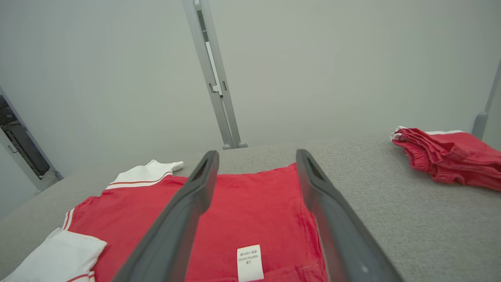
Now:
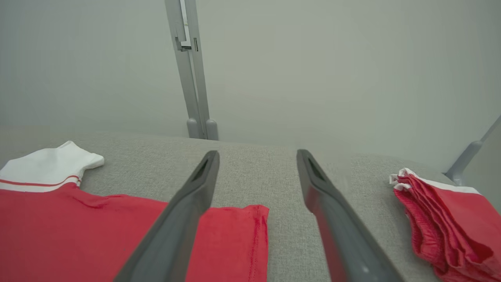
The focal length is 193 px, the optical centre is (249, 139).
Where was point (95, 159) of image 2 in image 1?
[177, 163]
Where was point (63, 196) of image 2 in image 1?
[167, 182]
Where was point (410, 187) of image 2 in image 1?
[402, 133]
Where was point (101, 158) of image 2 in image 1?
[181, 162]
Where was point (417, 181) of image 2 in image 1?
[407, 129]
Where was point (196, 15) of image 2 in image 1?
[223, 65]
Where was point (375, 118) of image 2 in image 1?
[380, 113]
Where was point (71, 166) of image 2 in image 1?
[162, 170]
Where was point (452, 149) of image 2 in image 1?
[462, 126]
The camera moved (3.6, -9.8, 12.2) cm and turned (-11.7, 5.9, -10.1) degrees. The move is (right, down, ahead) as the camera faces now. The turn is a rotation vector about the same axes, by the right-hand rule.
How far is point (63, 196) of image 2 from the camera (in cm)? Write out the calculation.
Match in image 1: (167, 182)
Lens distortion: too large to triangulate
Estimated depth ≈ 24.3 cm
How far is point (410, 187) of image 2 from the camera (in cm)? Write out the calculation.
Match in image 1: (402, 133)
Lens distortion: small
Without the rotation = (402, 133) rotated by (11.7, -5.9, 10.1) degrees = (376, 119)
Disparity in y = 119 - 187 = -68 px
Pixels from centre = 119 - 139 = -20 px
Depth = (focal length * move down - pixels from centre * move ahead) / disparity = (193 * (-9.8) - (-20) * 12.2) / (-68) = (-1891.4 - (-244)) / (-68) = -1647.4 / (-68) = 24.2 cm
